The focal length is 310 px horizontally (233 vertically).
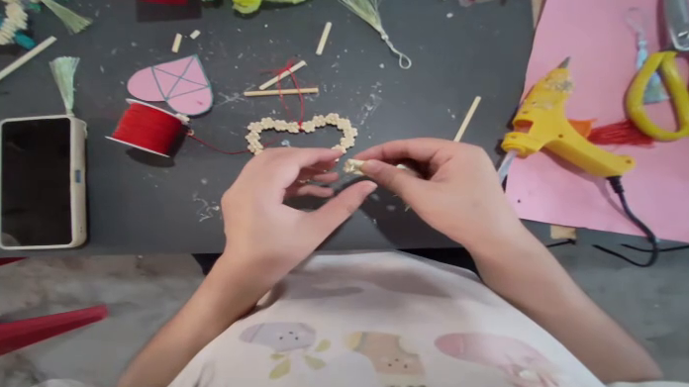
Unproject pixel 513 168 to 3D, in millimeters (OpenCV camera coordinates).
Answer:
(153, -29, 297)

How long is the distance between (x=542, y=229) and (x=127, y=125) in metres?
0.39

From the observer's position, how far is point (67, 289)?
100.3cm

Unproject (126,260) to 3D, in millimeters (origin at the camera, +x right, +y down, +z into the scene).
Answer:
(-741, 303, 1006)

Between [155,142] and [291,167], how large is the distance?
0.512 feet

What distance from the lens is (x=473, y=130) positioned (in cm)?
30.8

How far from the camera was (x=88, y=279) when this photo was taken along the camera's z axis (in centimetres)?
100.5

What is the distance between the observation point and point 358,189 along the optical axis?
20.1cm

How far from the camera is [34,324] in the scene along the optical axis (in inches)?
31.32

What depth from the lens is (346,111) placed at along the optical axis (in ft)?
1.02

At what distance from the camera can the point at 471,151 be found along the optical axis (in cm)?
20.1

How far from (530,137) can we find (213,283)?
0.997ft

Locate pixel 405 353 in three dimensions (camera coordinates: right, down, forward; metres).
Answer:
(0.034, 0.123, 0.172)

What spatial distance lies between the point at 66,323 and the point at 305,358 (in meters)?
1.20

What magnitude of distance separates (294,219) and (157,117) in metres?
0.18

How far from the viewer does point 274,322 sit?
18.8cm

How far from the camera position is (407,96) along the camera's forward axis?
0.31m

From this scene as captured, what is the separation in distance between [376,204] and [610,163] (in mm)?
205
